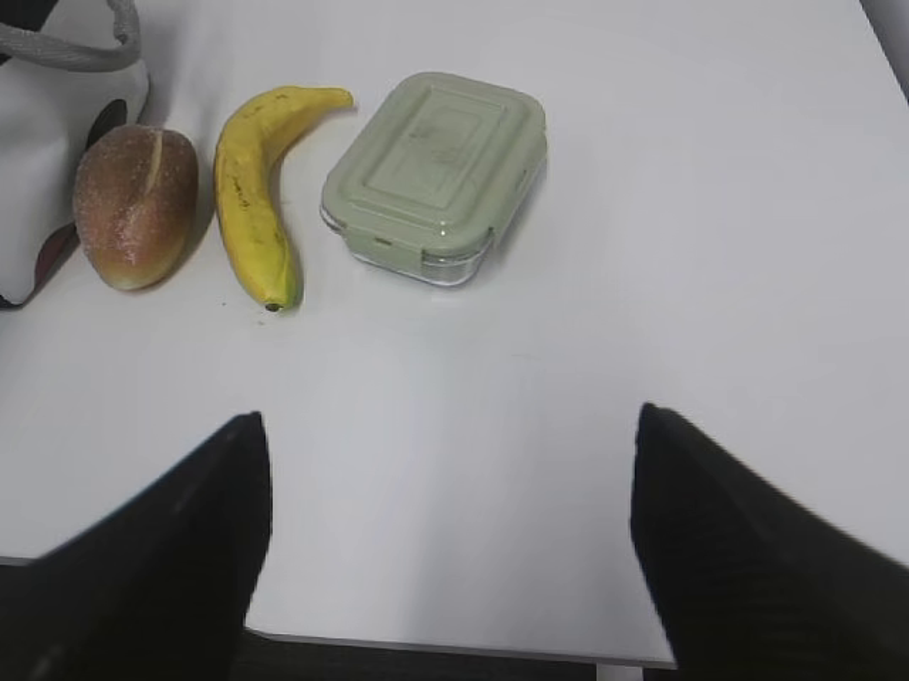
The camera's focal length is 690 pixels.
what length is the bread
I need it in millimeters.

around 99 mm

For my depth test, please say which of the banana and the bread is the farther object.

That would be the banana.

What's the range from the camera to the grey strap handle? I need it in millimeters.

350 mm from the camera.

